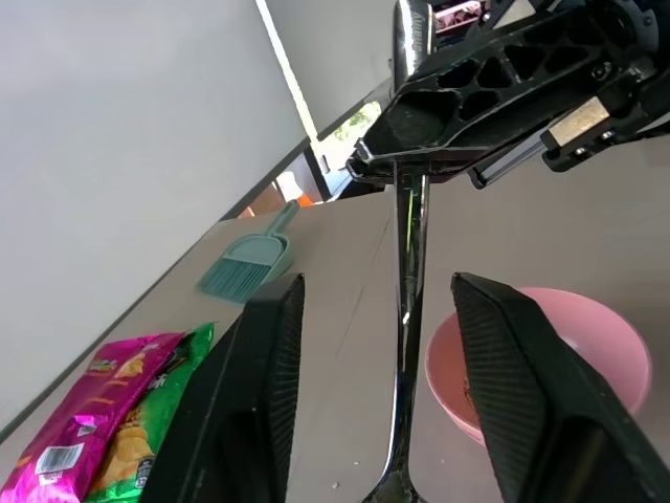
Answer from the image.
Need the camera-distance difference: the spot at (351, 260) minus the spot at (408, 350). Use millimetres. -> 442mm
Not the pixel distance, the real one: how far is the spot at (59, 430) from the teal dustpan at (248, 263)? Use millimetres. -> 293mm
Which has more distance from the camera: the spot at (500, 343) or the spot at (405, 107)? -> the spot at (405, 107)
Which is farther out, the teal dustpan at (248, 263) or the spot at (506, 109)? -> the teal dustpan at (248, 263)
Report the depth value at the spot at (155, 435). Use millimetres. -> 360mm
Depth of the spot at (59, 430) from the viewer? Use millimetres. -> 387mm
